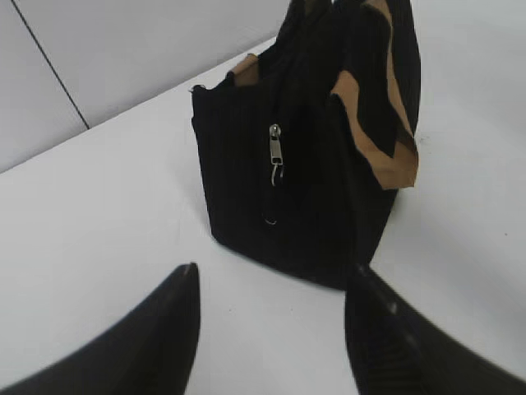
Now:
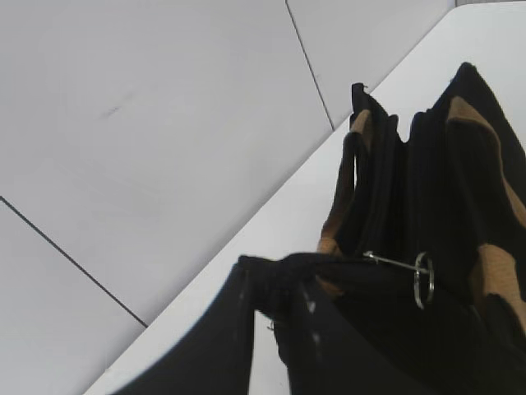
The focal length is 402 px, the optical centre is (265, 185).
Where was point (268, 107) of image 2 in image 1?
out of view
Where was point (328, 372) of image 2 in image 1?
on the gripper
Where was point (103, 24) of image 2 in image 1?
out of view
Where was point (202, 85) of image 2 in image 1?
out of view
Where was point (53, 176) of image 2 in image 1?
out of view
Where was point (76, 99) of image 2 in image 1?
out of view
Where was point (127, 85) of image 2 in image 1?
out of view
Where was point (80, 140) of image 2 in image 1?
out of view
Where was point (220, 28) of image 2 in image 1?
out of view
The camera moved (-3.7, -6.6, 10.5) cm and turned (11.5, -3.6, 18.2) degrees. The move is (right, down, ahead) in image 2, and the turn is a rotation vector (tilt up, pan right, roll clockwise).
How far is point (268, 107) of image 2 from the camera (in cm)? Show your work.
In image 1: out of view, so can't triangulate
Depth ≈ 54.6 cm
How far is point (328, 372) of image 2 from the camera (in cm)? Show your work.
In image 1: it moves with the camera, so can't triangulate
Depth ≈ 6.7 cm
